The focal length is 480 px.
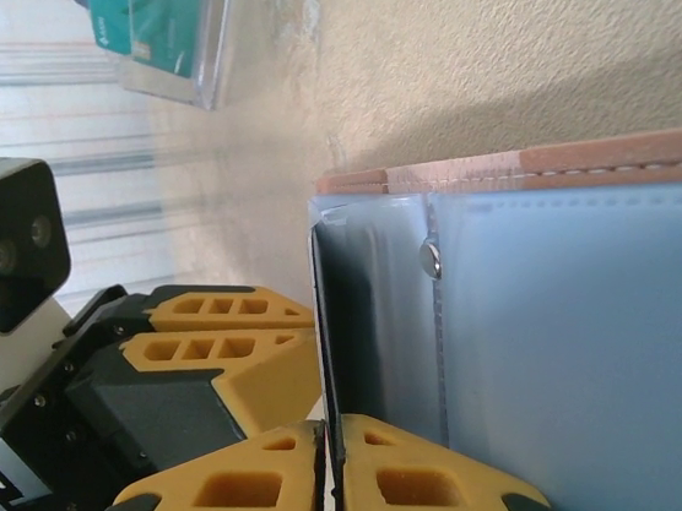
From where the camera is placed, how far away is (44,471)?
0.127 meters

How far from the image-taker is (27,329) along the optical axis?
15.9cm

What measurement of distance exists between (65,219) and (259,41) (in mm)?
586

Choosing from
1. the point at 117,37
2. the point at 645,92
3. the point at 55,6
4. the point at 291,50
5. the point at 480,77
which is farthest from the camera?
the point at 55,6

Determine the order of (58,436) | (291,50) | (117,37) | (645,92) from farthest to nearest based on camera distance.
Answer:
(117,37) → (291,50) → (58,436) → (645,92)

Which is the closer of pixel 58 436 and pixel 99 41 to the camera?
pixel 58 436

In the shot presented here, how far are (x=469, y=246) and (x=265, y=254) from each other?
172 millimetres

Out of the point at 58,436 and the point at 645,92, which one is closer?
the point at 645,92

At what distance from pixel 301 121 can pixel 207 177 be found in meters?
0.178

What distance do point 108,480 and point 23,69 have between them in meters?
0.635

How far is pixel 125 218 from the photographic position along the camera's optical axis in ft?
2.270

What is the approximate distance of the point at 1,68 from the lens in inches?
23.14

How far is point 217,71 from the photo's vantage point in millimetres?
254

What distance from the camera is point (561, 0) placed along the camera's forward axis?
71 millimetres

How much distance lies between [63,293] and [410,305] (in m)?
0.722

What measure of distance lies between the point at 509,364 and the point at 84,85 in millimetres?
714

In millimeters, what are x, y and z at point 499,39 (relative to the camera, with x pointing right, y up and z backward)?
(27, 37, -83)

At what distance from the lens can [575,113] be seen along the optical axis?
0.237 ft

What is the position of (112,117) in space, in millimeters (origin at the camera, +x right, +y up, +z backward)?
(-314, 190, -653)

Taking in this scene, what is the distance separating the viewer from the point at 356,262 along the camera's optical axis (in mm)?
104

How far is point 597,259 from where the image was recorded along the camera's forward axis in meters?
0.053

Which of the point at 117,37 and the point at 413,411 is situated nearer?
the point at 413,411

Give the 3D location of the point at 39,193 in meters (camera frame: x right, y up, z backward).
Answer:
(-0.094, 0.020, -0.148)
